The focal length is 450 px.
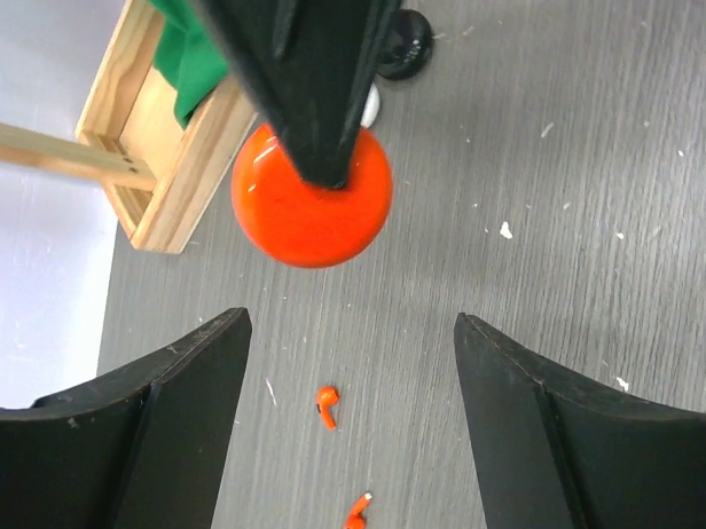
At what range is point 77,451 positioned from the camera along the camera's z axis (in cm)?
5.7

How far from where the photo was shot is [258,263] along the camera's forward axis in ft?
1.357

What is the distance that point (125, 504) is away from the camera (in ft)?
0.232

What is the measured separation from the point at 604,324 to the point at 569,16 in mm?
184

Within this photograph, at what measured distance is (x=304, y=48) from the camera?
0.106 m

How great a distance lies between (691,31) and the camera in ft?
0.754

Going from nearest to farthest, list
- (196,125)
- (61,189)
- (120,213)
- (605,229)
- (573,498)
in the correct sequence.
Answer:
1. (573,498)
2. (605,229)
3. (196,125)
4. (120,213)
5. (61,189)

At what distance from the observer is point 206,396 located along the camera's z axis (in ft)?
0.349

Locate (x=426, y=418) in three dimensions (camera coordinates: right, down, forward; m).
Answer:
(0.050, 0.104, 0.301)

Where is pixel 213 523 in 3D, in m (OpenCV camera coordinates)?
(-0.133, 0.247, 0.422)

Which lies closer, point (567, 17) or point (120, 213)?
point (567, 17)

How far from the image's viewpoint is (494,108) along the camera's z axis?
291 mm

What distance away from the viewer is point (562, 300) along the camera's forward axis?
25.6 centimetres

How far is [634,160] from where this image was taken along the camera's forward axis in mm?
240

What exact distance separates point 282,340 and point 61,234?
37.4 cm

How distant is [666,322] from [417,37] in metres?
0.235

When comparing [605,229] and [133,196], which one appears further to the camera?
[133,196]

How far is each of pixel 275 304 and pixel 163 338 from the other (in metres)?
0.182

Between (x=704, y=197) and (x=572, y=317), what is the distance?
0.087 meters

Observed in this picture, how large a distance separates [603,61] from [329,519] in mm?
362

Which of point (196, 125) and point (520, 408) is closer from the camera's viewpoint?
point (520, 408)

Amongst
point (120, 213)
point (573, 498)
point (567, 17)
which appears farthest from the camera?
point (120, 213)

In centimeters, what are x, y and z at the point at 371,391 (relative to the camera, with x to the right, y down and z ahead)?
(1.4, 9.3, 32.9)
